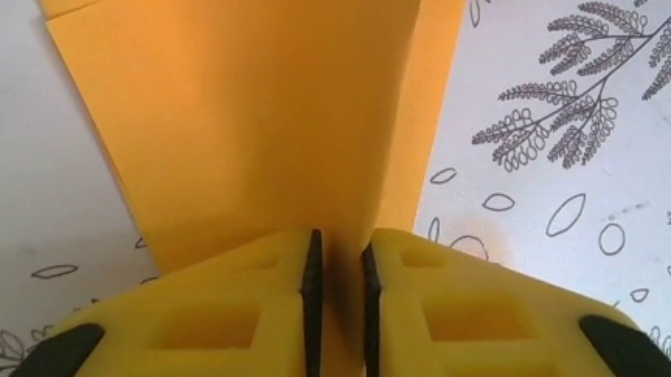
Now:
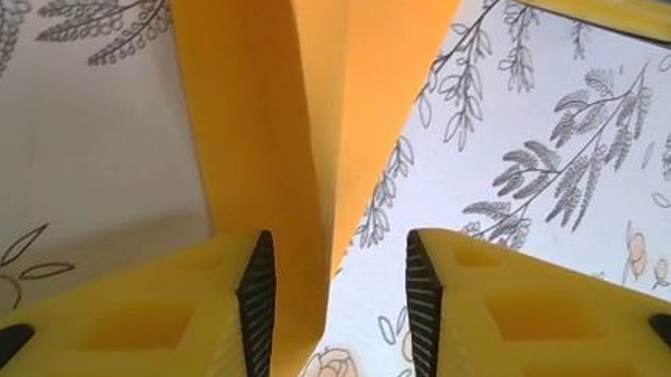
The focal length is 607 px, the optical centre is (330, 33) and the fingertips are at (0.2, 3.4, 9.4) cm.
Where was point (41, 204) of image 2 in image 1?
out of view
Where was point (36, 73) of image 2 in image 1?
out of view
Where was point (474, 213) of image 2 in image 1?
[518, 98]
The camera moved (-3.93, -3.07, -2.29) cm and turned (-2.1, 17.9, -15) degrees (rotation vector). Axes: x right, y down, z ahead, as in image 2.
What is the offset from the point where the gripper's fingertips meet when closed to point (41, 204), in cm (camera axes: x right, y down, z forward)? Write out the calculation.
In image 1: out of view, so can't triangulate
Depth ≈ 8.6 cm
Right of the camera = (x - centre x) · depth / focal length = (41 - 330) · 8.6 / 607 = -4.1 cm
Down from the camera = (y - centre y) · depth / focal length = (204 - 33) · 8.6 / 607 = 2.4 cm
From the fingertips = (right, down, depth) - fingertips = (-4.1, 2.4, 8.6) - (0.2, 3.4, 9.4) = (-4.3, -1.0, -0.8) cm
Is that point where the fingertips would close? maybe
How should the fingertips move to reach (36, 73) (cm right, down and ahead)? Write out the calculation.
In image 1: out of view, so can't triangulate
Depth ≈ 8.6 cm
Right of the camera = (x - centre x) · depth / focal length = (36 - 330) · 8.6 / 607 = -4.2 cm
Down from the camera = (y - centre y) · depth / focal length = (73 - 33) · 8.6 / 607 = 0.6 cm
From the fingertips = (right, down, depth) - fingertips = (-4.2, 0.6, 8.6) - (0.2, 3.4, 9.4) = (-4.4, -2.8, -0.8) cm
Is that point where the fingertips would close? no
